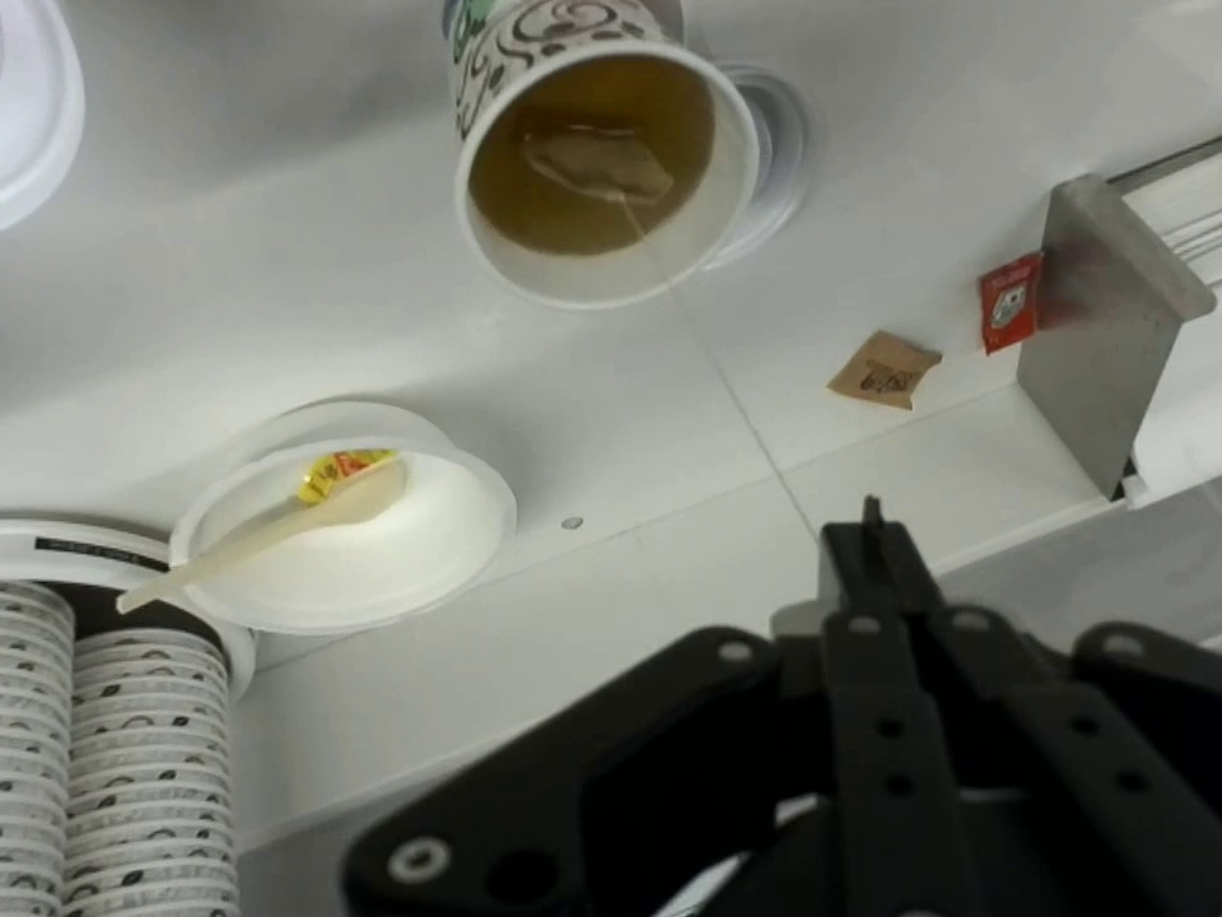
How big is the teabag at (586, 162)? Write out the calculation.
True span ≈ 4.8 cm
Opposite edges: (524, 157), (665, 170)
Apparent span = √((665 - 524)² + (170 - 157)²) = 142 px
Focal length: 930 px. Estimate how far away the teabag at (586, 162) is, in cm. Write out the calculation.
Distance from the camera = focal length · true span / apparent span = 930 · 4.8 / 142 = 31.4 cm
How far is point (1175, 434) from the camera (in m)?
0.537
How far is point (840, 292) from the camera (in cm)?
50.8
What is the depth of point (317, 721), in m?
0.581
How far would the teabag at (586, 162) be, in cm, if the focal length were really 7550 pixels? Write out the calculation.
Distance from the camera = focal length · true span / apparent span = 7550 · 4.8 / 142 = 255.2 cm
